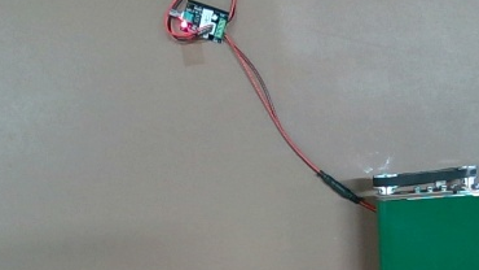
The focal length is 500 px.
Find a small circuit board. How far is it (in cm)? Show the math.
Pixel: (201, 16)
Edge pixels: (181, 13), (224, 28)
Size in the image = √((224 − 181)² + (28 − 13)²) = 46 px
Physical size ≈ 5.1 cm
Depth = focal length × physical size ÷ size in the image = 500 × 5.1 ÷ 46 = 55.4 cm
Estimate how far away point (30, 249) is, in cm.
60.7
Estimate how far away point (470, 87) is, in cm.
58.5
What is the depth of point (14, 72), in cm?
57.6
